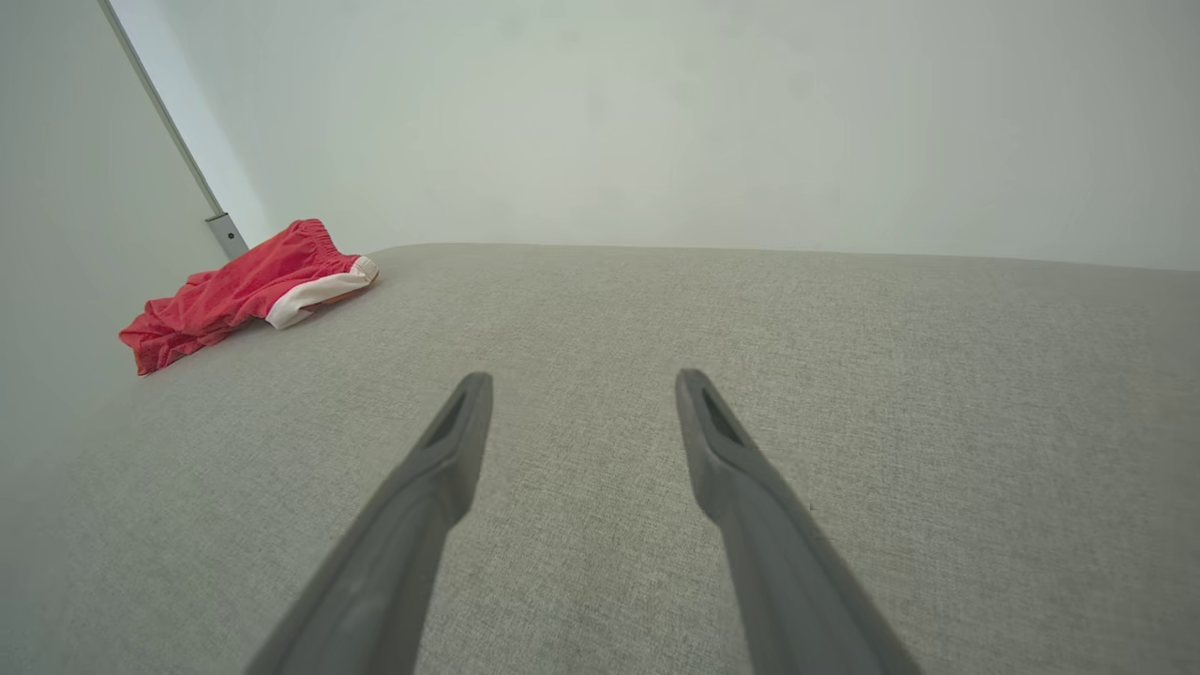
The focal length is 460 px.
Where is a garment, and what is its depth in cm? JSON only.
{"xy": [289, 275], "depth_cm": 40.6}
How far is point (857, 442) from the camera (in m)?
0.187
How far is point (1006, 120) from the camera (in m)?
0.393
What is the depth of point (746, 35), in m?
0.446
